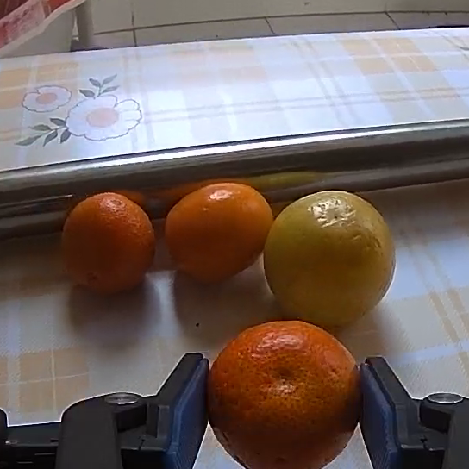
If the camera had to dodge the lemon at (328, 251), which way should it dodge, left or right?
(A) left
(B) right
A
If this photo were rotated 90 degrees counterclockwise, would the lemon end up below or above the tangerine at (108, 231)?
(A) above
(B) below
A
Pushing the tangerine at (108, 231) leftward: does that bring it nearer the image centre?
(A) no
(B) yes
A
